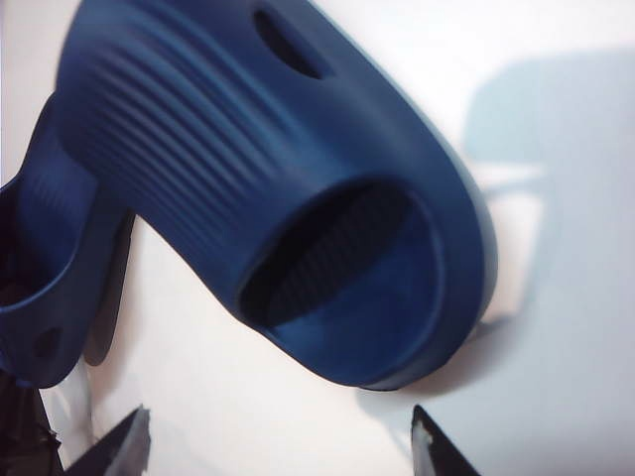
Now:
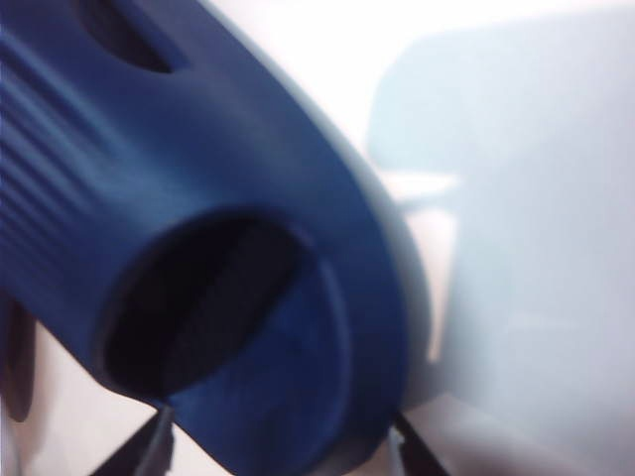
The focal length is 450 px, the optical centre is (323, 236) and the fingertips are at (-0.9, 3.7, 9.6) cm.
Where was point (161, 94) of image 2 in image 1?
[318, 94]
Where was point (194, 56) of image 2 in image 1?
[336, 67]
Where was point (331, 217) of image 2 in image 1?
[437, 193]
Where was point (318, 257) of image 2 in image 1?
[427, 217]
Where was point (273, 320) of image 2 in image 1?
[373, 269]
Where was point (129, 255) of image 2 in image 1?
[294, 207]
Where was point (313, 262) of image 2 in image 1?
[422, 220]
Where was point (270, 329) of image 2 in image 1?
[369, 276]
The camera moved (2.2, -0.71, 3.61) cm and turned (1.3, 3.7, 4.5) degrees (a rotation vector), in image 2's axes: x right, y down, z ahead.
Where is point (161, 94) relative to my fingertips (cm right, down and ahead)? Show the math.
Same point in image 1: (318, 94)
Lens distortion: small
With the camera's turn undone = (318, 94) rotated by (-1.3, -3.7, -4.5) degrees = (278, 107)
Parallax in x = 278 − 161 = 117 px
Pixels from centre = 278 − 323 = -45 px
Depth = (focal length × move right − pixels from centre × move ahead) / parallax = (450 × 2.2 − (-45) × 3.61) / 117 = (990 − (-162.45)) / 117 = 1152.45 / 117 = 9.8 cm
Right of the camera = (x − centre x) × depth / focal length = (161 − 323) × 9.8 / 450 = -3.5 cm
Down from the camera = (y − centre y) × depth / focal length = (94 − 236) × 9.8 / 450 = -3.1 cm
Offset = (right, down, depth) − fingertips = (-3.5, -3.1, 9.8) − (-0.9, 3.7, 9.6) = (-2.6, -6.8, 0.2) cm
Between the fingers? no
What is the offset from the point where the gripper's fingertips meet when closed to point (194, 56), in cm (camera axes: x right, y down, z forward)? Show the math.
Same point in image 1: (336, 67)
Lens distortion: small
With the camera's turn undone = (336, 67) rotated by (-1.3, -3.7, -4.5) degrees = (294, 79)
Parallax in x = 294 − 194 = 100 px
Pixels from centre = 294 − 323 = -29 px
Depth = (focal length × move right − pixels from centre × move ahead) / parallax = (450 × 2.2 − (-29) × 3.61) / 100 = (990 − (-104.69)) / 100 = 1094.69 / 100 = 10.9 cm
Right of the camera = (x − centre x) × depth / focal length = (194 − 323) × 10.9 / 450 = -3.1 cm
Down from the camera = (y − centre y) × depth / focal length = (56 − 236) × 10.9 / 450 = -4.4 cm
Offset = (right, down, depth) − fingertips = (-3.1, -4.4, 10.9) − (-0.9, 3.7, 9.6) = (-2.2, -8.1, 1.3) cm
Between the fingers? no
